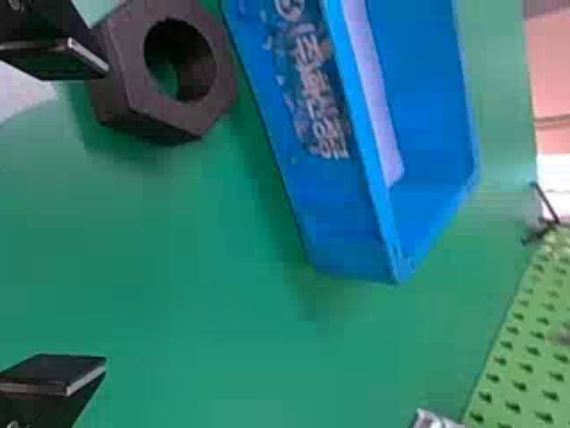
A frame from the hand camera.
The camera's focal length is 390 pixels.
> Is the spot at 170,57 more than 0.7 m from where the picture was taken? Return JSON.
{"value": false}
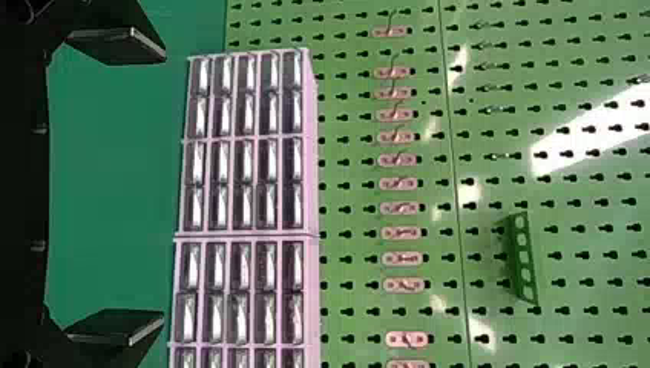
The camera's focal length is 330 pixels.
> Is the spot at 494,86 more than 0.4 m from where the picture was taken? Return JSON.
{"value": true}
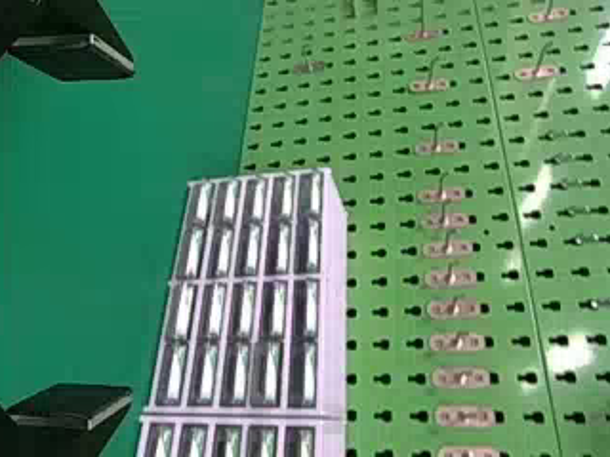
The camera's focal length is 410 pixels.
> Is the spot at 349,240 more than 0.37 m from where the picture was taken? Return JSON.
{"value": true}
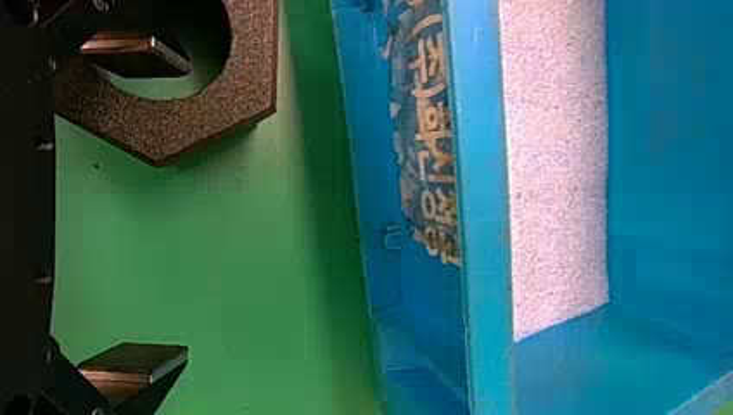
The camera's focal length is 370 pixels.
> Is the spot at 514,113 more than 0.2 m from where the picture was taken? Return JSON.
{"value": true}
